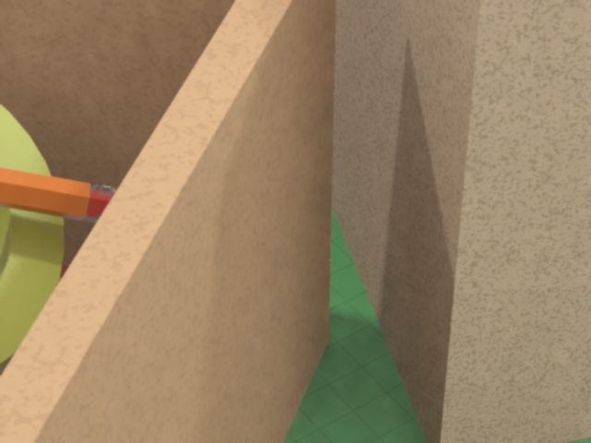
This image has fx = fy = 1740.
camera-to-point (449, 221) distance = 49.6 cm
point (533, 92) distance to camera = 45.9 cm
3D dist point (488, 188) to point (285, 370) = 10.4 cm
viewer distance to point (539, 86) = 45.9 cm
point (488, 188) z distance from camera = 47.9 cm
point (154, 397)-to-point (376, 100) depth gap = 13.6 cm
